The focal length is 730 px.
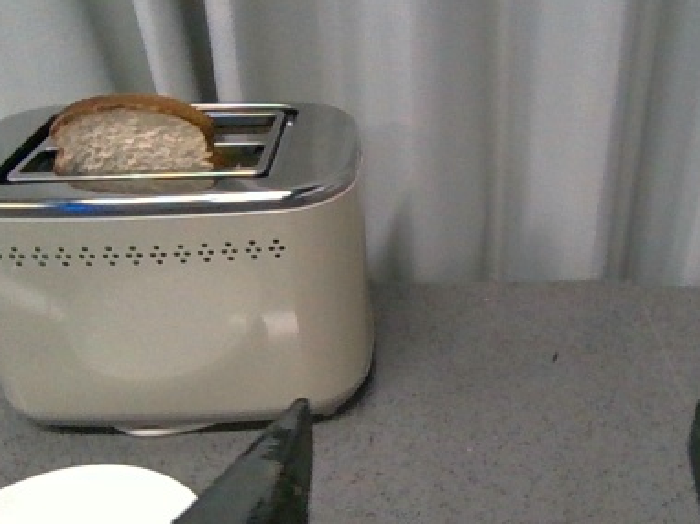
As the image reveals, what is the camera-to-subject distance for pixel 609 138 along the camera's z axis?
0.571m

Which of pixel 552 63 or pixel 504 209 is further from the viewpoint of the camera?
pixel 504 209

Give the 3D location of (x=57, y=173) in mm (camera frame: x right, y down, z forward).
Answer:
(-168, -52, 442)

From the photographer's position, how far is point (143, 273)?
435mm

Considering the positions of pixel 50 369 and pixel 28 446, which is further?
pixel 28 446

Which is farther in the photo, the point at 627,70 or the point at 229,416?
the point at 627,70

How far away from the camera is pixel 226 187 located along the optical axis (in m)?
0.415

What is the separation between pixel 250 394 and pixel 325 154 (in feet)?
0.533

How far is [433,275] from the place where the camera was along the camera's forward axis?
2.181 feet

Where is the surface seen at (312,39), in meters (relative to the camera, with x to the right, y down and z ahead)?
(-0.030, -0.184, 0.606)

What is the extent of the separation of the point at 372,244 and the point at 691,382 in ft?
0.992

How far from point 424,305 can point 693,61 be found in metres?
0.298

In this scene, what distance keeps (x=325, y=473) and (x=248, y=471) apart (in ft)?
1.312

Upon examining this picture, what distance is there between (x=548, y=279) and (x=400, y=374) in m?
0.200

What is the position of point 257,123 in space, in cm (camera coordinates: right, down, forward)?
(-6.3, -9.6, 51.6)

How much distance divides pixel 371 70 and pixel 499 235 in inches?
7.73

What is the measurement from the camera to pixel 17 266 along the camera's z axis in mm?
437

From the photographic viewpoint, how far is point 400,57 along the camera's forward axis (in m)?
0.565

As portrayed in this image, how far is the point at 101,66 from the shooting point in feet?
1.948

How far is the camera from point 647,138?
60.3cm

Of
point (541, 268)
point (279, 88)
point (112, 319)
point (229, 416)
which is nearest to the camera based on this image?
point (112, 319)

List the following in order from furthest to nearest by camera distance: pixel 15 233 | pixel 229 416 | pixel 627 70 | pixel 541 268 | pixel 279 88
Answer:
pixel 541 268, pixel 279 88, pixel 627 70, pixel 229 416, pixel 15 233

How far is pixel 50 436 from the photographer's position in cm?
51.9
